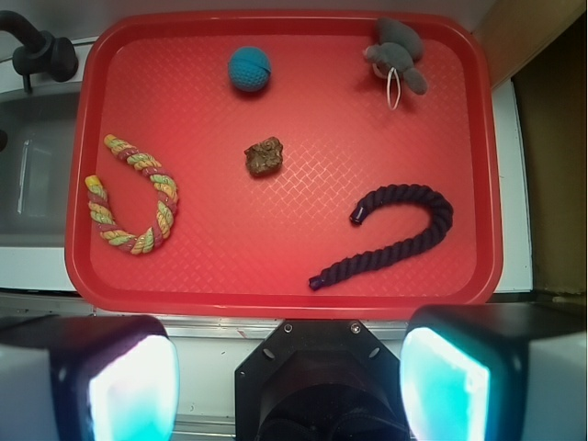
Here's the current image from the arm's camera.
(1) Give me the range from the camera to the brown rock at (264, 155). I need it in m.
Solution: Approx. 0.288 metres.
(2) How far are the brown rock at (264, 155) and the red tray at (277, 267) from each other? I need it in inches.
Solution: Approx. 4.3 inches.
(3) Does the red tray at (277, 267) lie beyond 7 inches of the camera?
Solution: Yep.
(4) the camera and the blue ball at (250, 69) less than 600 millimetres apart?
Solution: Yep.
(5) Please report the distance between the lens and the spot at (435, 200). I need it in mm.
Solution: Approx. 291 millimetres.
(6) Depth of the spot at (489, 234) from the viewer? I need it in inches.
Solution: Approx. 11.3 inches.
